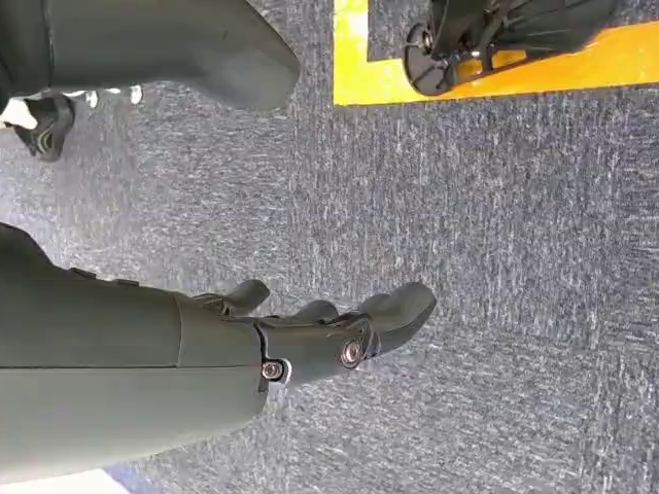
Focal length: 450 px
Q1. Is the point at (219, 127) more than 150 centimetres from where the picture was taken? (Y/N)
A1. N.

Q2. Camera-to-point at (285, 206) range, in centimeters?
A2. ~81.9 centimetres.

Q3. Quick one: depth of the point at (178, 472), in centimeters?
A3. ~118.6 centimetres.

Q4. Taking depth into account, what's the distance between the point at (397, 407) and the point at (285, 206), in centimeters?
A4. ~40.0 centimetres.

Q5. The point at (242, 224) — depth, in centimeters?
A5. ~89.5 centimetres.

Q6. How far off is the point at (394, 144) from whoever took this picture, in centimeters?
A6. ~67.3 centimetres.

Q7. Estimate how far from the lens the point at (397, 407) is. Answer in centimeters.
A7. ~74.1 centimetres.

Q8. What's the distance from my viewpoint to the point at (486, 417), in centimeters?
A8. ~65.4 centimetres.

